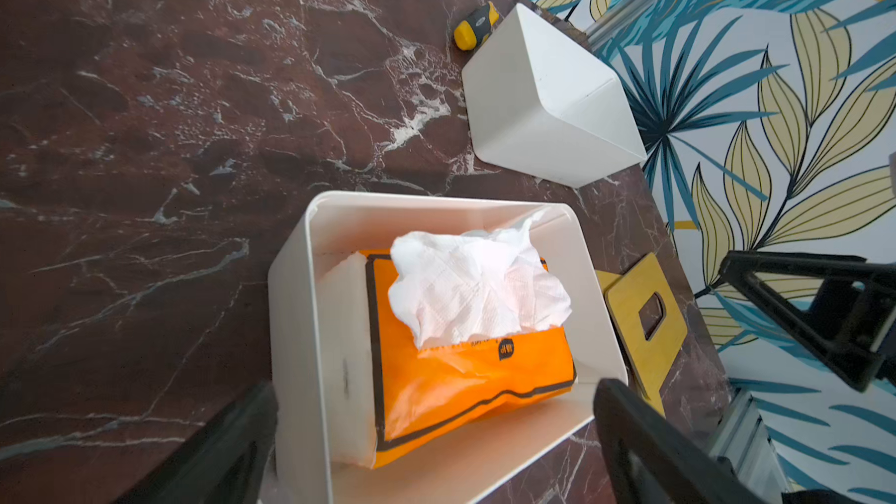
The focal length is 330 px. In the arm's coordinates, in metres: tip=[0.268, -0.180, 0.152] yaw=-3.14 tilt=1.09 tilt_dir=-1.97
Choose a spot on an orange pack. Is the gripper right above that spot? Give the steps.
Orange pack: pixel (440, 386)
Spot straight below the gripper: (290, 393)
Gap right in the picture ≈ 0.044 m
Gap up in the picture ≈ 0.003 m
Picture right, in the arm's axes = (cos(yaw), sin(yaw)) = (cos(-3.14), sin(-3.14)) = (-1.000, -0.002)
Picture up, in the arm's axes = (-sin(yaw), cos(yaw)) = (0.002, -1.000)
Move = gap right · picture right + gap up · picture up = 0.044 · (-1.000, -0.002) + 0.003 · (0.002, -1.000) = (-0.044, -0.003) m
Goal = tip + move = (0.268, -0.180) + (-0.044, -0.003) = (0.224, -0.183) m
Length of the move = √((-0.044)² + (-0.003)²) = 0.044 m
Lined up (within 0.02 m)? 0.044 ≥ 0.02, so no
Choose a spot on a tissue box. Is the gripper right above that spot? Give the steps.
Tissue box: pixel (463, 463)
Spot straight below the gripper: (290, 393)
Gap right in the picture ≈ 0.068 m
Gap up in the picture ≈ -0.029 m
Picture right, in the arm's axes = (cos(yaw), sin(yaw)) = (cos(-3.14), sin(-3.14)) = (-1.000, -0.002)
Picture up, in the arm's axes = (-sin(yaw), cos(yaw)) = (0.002, -1.000)
Move = gap right · picture right + gap up · picture up = 0.068 · (-1.000, -0.002) + (-0.029) · (0.002, -1.000) = (-0.068, 0.029) m
Goal = tip + move = (0.268, -0.180) + (-0.068, 0.029) = (0.200, -0.151) m
Length of the move = √((-0.068)² + 0.029²) = 0.074 m
Lined up (within 0.02 m)? 0.074 ≥ 0.02, so no
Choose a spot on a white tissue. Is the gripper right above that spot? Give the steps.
White tissue: pixel (473, 289)
Spot straight below the gripper: (290, 393)
Gap right in the picture ≈ 0.058 m
Gap up in the picture ≈ 0.046 m
Picture right, in the arm's axes = (cos(yaw), sin(yaw)) = (cos(-3.14), sin(-3.14)) = (-1.000, -0.002)
Picture up, in the arm's axes = (-sin(yaw), cos(yaw)) = (0.002, -1.000)
Move = gap right · picture right + gap up · picture up = 0.058 · (-1.000, -0.002) + 0.046 · (0.002, -1.000) = (-0.058, -0.046) m
Goal = tip + move = (0.268, -0.180) + (-0.058, -0.046) = (0.210, -0.226) m
Length of the move = √((-0.058)² + (-0.046)²) = 0.074 m
Lined up (within 0.02 m)? 0.074 ≥ 0.02, so no
